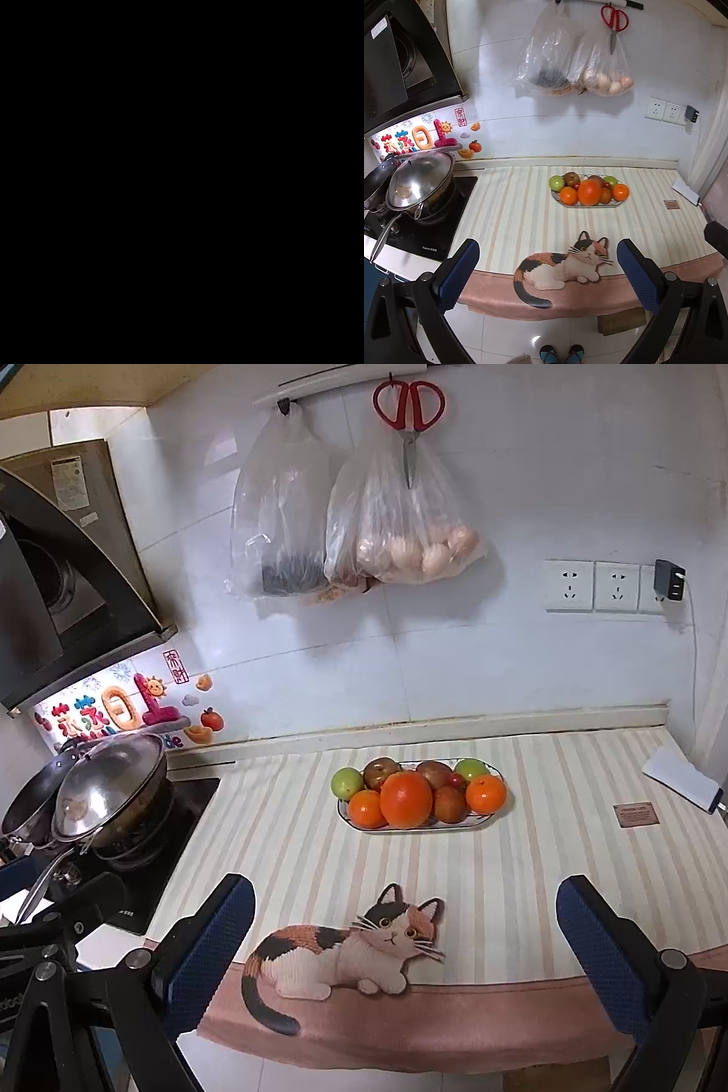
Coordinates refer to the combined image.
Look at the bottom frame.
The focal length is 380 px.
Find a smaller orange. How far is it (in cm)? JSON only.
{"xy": [366, 810], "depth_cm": 57.9}
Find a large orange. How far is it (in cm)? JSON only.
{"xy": [405, 798], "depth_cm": 54.2}
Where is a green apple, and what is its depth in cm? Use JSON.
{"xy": [346, 782], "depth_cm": 61.0}
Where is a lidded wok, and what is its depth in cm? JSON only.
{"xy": [108, 786], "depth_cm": 55.1}
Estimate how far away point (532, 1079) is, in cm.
66.7
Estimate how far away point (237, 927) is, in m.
0.101
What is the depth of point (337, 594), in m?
0.541
